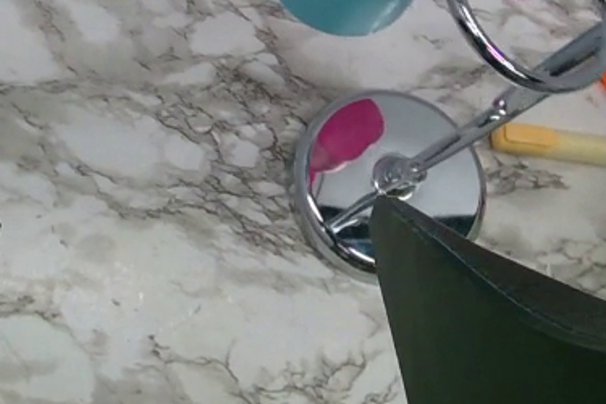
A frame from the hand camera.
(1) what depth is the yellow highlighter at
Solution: 48.5cm
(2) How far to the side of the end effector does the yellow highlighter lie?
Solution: 24.2cm right
